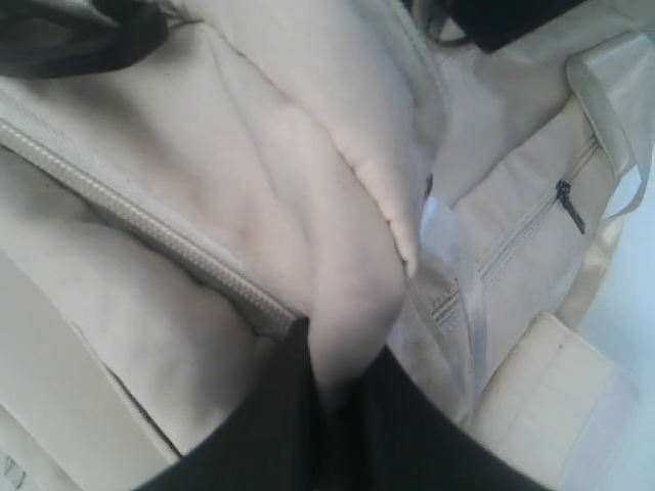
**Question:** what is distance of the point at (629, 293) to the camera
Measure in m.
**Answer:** roughly 0.390 meters

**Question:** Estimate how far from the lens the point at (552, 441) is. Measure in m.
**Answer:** roughly 0.297 meters

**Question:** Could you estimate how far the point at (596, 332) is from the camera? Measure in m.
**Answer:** roughly 0.363 meters

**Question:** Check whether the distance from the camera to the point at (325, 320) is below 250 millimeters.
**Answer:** yes

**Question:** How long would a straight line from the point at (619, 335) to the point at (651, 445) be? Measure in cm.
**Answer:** roughly 7.5 centimeters

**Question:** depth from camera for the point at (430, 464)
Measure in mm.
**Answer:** roughly 64 millimeters

